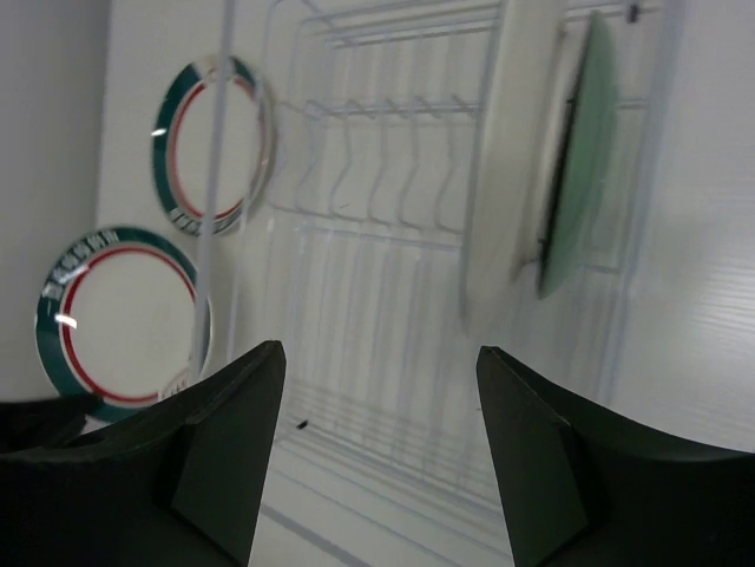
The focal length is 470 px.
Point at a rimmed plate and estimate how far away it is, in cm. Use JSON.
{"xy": [113, 327], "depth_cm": 48.8}
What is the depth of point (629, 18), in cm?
30.9
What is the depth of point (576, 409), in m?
0.091
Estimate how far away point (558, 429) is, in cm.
8.1
